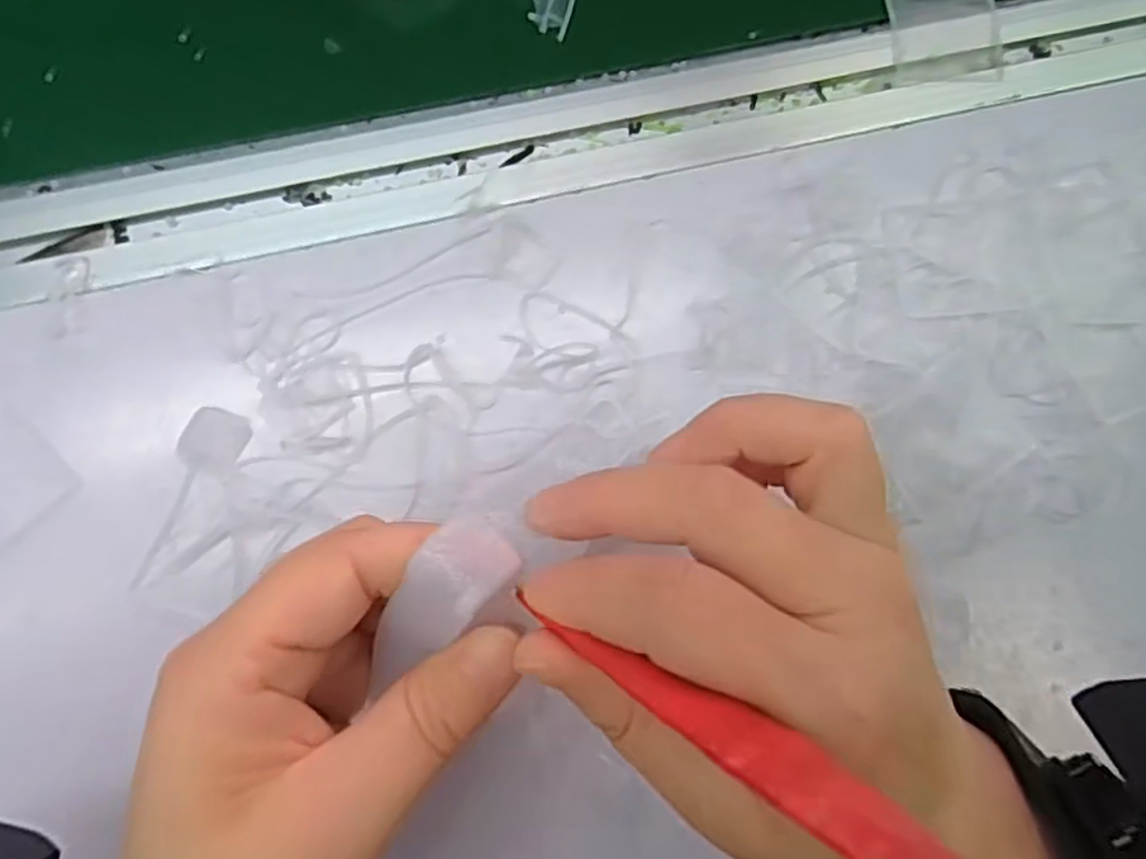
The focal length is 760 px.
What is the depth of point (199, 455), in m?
0.254
